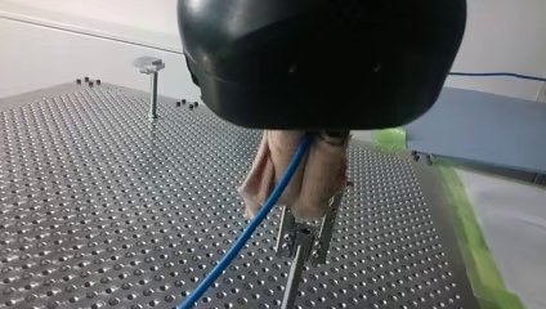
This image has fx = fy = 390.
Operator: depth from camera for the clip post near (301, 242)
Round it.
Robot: I'd estimate 0.24 metres.
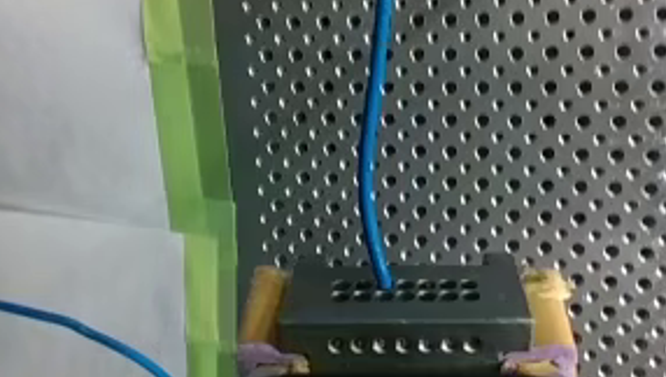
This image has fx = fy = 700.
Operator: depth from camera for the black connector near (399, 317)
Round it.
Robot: I'd estimate 0.11 metres.
